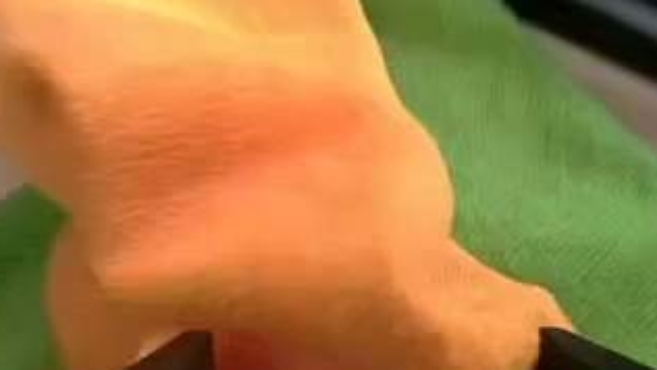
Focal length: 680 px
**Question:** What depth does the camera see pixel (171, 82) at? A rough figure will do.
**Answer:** Approx. 12 centimetres.

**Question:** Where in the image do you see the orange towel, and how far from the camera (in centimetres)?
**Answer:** (265, 221), 11 centimetres

